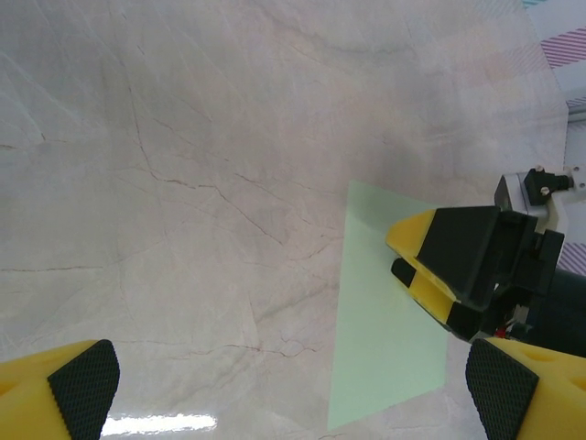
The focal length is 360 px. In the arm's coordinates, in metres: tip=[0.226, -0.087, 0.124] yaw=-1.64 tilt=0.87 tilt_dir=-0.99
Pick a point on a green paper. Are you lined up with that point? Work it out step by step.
Green paper: at (389, 357)
Going straight down, the gripper lands at: (134, 299)
Error right in the image ≈ 0.220 m
Error up in the image ≈ -0.082 m
Image right, in the arm's axes = (cos(yaw), sin(yaw)) = (cos(-1.64), sin(-1.64)) = (-0.069, -0.998)
Image up, in the arm's axes = (-sin(yaw), cos(yaw)) = (0.998, -0.069)
Move = error right · image right + error up · image up = 0.220 · (-0.069, -0.998) + (-0.082) · (0.998, -0.069) = (-0.097, -0.214) m
Target = tip + move = (0.226, -0.087) + (-0.097, -0.214) = (0.129, -0.301) m
Distance to move = √((-0.097)² + (-0.214)²) = 0.235 m
Lined up (within 0.02 m)? 0.235 ≥ 0.02, so no
